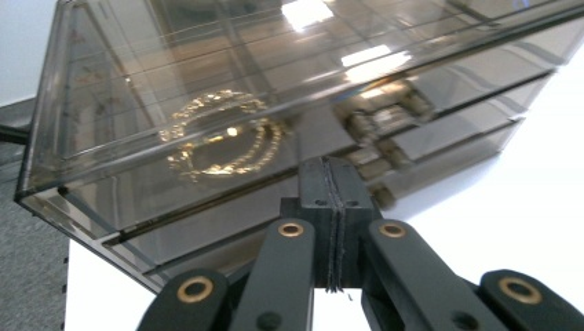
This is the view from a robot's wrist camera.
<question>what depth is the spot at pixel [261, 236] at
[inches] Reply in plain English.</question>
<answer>In camera coordinates, the spot at pixel [261, 236] has a depth of 6 in.</answer>
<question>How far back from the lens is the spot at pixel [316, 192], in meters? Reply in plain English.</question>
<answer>The estimated depth of the spot at pixel [316, 192] from the camera is 0.09 m.</answer>
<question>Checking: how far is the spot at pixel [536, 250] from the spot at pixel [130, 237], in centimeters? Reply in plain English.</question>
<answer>The 3D distance between the spot at pixel [536, 250] and the spot at pixel [130, 237] comes to 21 cm.</answer>
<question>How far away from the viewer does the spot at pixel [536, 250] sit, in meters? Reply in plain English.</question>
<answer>Along the camera's viewing axis, the spot at pixel [536, 250] is 0.17 m out.</answer>
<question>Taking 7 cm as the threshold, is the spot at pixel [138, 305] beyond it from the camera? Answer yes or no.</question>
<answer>Yes</answer>
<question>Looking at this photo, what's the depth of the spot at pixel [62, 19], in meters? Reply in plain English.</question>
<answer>The spot at pixel [62, 19] sits 0.15 m from the camera.</answer>
